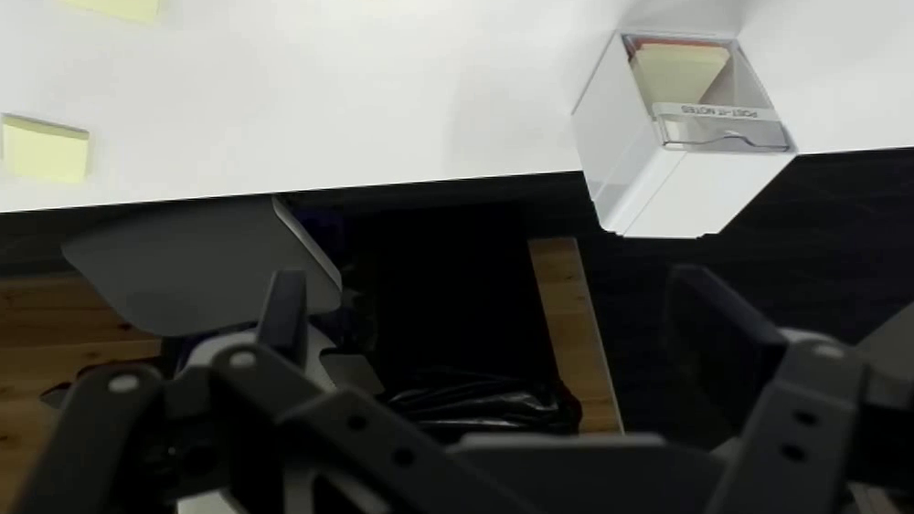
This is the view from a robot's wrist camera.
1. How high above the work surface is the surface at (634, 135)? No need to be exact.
97 mm
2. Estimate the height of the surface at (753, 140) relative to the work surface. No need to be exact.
124 mm
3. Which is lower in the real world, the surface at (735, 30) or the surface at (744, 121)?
the surface at (735, 30)
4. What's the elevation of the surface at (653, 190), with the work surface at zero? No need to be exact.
137 mm
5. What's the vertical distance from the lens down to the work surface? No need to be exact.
448 mm
